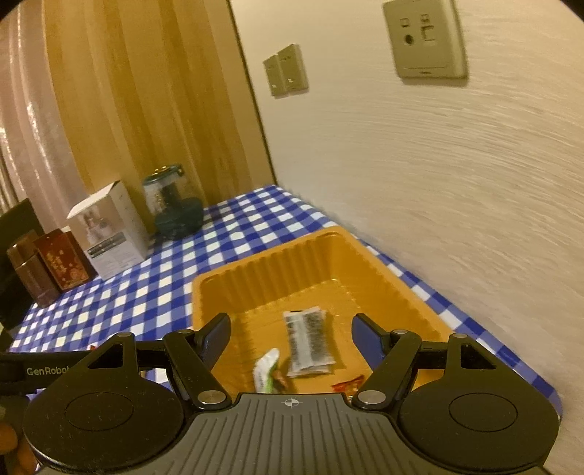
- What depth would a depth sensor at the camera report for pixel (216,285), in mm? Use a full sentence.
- By my estimate, pixel (216,285) is 345 millimeters from the camera.
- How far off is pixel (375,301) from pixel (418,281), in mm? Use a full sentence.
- The estimated distance from pixel (375,301) to pixel (418,281) is 85 millimeters.
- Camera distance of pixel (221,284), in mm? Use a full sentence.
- The distance from the camera to pixel (221,284) comes out to 346 millimeters.
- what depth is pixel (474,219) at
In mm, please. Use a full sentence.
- Pixel (474,219) is at a depth of 217 millimeters.
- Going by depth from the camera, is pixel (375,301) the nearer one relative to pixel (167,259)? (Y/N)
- Y
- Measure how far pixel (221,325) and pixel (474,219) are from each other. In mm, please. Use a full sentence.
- The actual distance between pixel (221,325) and pixel (474,219) is close to 238 millimeters.
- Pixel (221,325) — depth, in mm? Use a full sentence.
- Relative to the camera, pixel (221,325) sits at a depth of 114 millimeters.
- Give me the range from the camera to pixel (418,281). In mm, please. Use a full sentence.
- Pixel (418,281) sits 329 millimeters from the camera.
